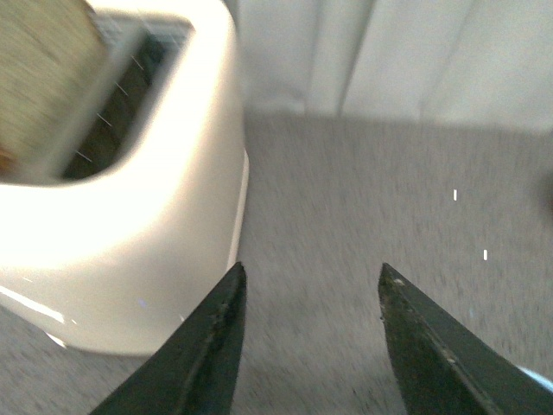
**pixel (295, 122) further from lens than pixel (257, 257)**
yes

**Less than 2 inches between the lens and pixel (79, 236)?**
no

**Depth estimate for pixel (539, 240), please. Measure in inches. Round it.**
13

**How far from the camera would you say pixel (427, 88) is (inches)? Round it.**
15

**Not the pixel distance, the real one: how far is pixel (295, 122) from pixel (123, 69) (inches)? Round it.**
9

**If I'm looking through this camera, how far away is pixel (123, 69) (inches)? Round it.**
7

